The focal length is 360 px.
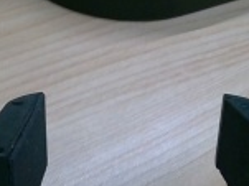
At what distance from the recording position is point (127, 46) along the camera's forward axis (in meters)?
0.198

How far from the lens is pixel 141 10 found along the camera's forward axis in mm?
210

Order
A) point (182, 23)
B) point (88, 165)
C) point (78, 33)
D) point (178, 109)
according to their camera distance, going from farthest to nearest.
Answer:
point (182, 23) > point (78, 33) > point (178, 109) > point (88, 165)

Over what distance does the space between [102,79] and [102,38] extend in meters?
0.032

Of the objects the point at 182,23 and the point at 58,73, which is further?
the point at 182,23

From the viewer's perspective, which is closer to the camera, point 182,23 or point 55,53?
point 55,53

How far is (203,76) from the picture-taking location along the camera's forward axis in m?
0.192

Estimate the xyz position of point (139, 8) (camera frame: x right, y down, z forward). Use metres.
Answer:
(0.008, -0.048, 0.208)

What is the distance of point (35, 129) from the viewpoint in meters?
0.090

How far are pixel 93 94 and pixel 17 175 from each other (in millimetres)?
101

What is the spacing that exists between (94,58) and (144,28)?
1.60 inches

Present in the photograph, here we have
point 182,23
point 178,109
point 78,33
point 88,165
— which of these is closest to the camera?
point 88,165

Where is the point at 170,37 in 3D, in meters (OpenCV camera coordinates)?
(0.026, -0.032, 0.210)

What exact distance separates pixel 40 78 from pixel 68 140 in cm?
3.9

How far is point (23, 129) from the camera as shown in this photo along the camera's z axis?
0.265ft

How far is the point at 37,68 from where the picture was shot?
0.579 feet

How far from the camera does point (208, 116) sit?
174mm

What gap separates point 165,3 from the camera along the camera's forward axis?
0.694 ft

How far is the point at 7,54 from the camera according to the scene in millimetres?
180

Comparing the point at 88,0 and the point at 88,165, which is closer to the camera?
the point at 88,165

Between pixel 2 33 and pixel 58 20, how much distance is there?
0.109ft

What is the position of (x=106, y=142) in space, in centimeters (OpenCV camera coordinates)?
(-0.8, 2.1, 15.4)

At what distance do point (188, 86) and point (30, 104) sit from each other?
0.358ft
